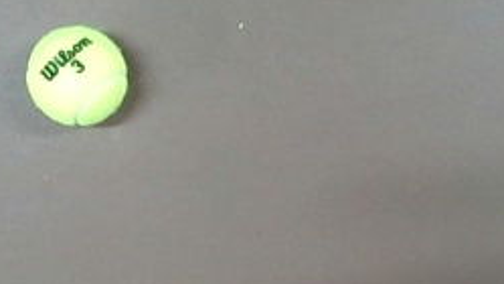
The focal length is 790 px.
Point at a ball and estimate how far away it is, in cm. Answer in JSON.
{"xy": [77, 74], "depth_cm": 52.0}
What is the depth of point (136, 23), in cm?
57.5
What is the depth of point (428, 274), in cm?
61.5
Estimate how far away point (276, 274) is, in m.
0.61
